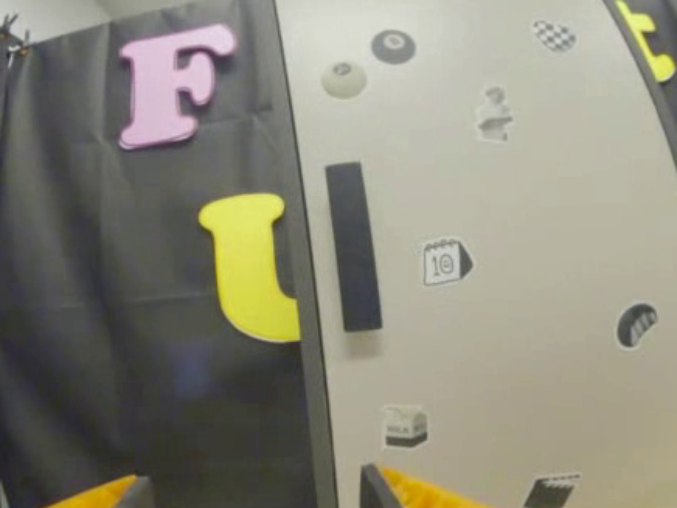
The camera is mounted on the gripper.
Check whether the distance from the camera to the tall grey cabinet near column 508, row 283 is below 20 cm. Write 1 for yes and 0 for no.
0
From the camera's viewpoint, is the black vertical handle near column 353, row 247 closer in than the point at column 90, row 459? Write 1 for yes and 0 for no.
1
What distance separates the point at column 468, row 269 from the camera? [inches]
roughly 15.8 in
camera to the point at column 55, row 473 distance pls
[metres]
roughly 0.869 m
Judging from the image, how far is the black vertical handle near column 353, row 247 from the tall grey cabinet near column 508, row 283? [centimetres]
roughly 13.8 cm
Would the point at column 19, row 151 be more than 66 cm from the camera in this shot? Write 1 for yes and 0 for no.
1
